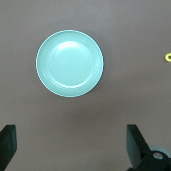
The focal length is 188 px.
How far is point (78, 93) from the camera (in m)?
0.561
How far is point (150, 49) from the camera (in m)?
0.565
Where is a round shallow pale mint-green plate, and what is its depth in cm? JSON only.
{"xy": [69, 63], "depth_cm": 56.8}
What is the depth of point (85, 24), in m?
0.565
